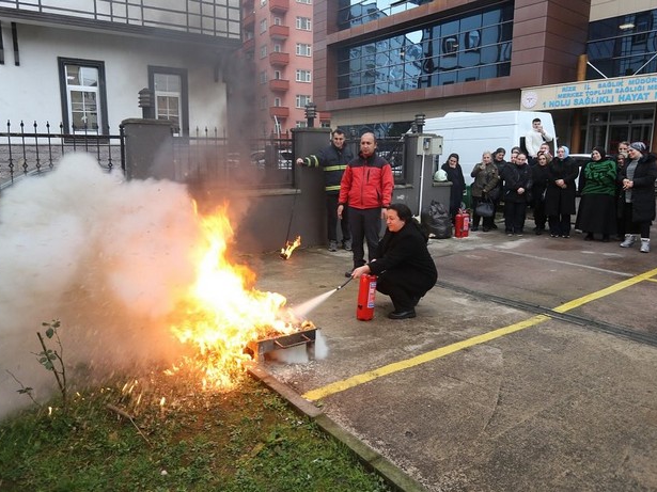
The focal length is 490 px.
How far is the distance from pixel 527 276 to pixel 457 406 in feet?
14.5

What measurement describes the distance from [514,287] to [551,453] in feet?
13.2

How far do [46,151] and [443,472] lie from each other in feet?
33.3

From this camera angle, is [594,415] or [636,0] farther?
[636,0]

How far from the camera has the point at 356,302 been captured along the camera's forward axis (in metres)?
6.14

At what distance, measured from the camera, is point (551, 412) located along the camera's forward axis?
3567mm

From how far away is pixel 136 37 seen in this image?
1154cm

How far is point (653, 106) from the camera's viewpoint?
20.4 meters

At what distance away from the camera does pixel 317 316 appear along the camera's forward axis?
5.59 m

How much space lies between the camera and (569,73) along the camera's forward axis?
2242 cm

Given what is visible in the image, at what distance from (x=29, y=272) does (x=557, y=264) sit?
7702 mm

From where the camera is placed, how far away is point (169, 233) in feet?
14.0

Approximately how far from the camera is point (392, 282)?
214 inches

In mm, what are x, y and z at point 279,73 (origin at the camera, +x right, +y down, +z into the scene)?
(-4544, -15938, 45428)

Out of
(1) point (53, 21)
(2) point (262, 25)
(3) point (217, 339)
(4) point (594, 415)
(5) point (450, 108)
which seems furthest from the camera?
(5) point (450, 108)

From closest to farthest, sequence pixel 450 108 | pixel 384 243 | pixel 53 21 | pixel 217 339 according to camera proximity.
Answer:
pixel 217 339, pixel 384 243, pixel 53 21, pixel 450 108

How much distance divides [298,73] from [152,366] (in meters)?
50.3

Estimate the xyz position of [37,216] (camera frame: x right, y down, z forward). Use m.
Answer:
(-2.08, -0.21, 3.47)

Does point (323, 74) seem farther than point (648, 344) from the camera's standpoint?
Yes

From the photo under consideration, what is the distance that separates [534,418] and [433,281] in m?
2.19

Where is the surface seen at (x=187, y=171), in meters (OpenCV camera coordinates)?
(-2.23, -1.18, 7.74)

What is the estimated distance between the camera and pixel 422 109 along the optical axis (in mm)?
26997

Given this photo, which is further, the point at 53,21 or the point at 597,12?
the point at 597,12
